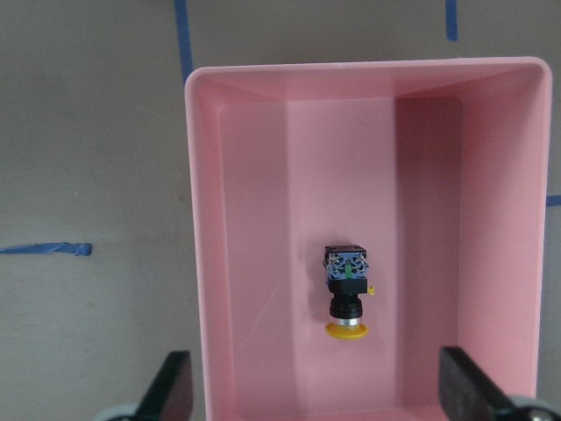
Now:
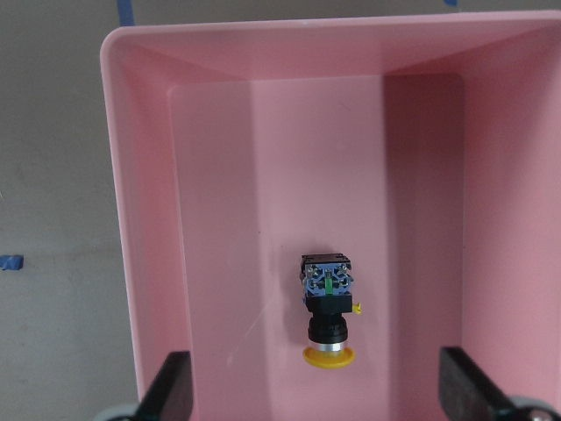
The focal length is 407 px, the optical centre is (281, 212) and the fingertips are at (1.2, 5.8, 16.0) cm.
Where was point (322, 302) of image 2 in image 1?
[343, 285]
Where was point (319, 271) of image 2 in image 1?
[340, 259]
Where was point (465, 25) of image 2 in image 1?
[463, 67]
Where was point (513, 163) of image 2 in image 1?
[501, 173]
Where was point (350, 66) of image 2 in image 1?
[369, 91]
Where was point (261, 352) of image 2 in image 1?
[289, 326]
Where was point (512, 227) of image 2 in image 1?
[499, 225]
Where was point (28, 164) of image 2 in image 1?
[100, 168]
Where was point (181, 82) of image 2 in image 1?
[229, 102]
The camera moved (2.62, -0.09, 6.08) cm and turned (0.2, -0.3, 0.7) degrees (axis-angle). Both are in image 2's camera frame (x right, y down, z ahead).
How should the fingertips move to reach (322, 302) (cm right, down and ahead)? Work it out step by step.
Same point in image 1: (343, 285)
Lens distortion: small
Corrected for the turn = (343, 285) rotated by (-0.2, 0.3, -0.7) degrees = (346, 286)
Shift in x = 346 − 322 = 24 px
Pixels from centre = 346 − 281 = 65 px
Depth = (focal length × move right − pixels from centre × move ahead) / shift = (407 × 2.62 − 65 × 6.08) / 24 = (1066.34 − 395.2) / 24 = 671.14 / 24 = 28.0 cm
Right of the camera = (x − centre x) × depth / focal length = (322 − 281) × 28.0 / 407 = 2.8 cm
Down from the camera = (y − centre y) × depth / focal length = (302 − 212) × 28.0 / 407 = 6.2 cm
Offset = (right, down, depth) − fingertips = (2.8, 6.2, 28.0) − (1.2, 5.8, 16.0) = (1.6, 0.4, 12.0) cm
Between the fingers? no
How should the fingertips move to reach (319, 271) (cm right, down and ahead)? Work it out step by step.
Same point in image 1: (340, 259)
Lens distortion: small
Corrected for the turn = (340, 259) rotated by (-0.2, 0.3, -0.7) degrees = (343, 260)
Shift in x = 343 − 319 = 24 px
Pixels from centre = 343 − 281 = 62 px
Depth = (focal length × move right − pixels from centre × move ahead) / shift = (407 × 2.62 − 62 × 6.08) / 24 = (1066.34 − 376.96) / 24 = 689.38 / 24 = 28.7 cm
Right of the camera = (x − centre x) × depth / focal length = (319 − 281) × 28.7 / 407 = 2.7 cm
Down from the camera = (y − centre y) × depth / focal length = (271 − 212) × 28.7 / 407 = 4.2 cm
Offset = (right, down, depth) − fingertips = (2.7, 4.2, 28.7) − (1.2, 5.8, 16.0) = (1.5, -1.6, 12.7) cm
Between the fingers? no
